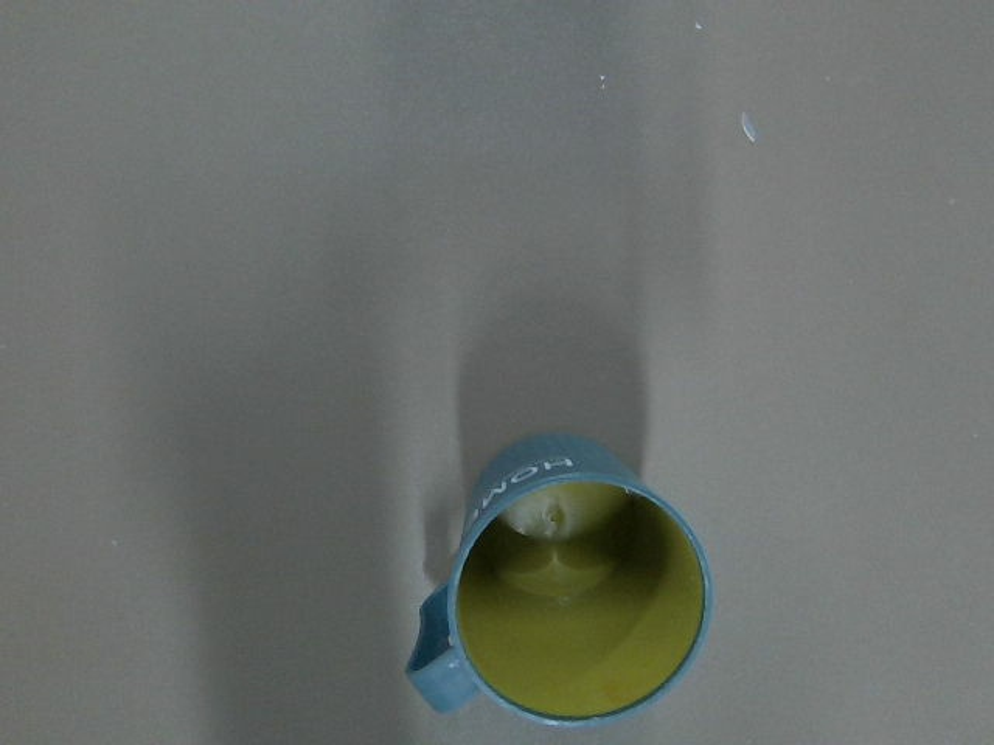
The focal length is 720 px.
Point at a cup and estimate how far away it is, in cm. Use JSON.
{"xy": [570, 612], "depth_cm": 30.5}
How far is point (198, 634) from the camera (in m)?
0.321
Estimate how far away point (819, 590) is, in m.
0.328
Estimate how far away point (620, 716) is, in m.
0.229
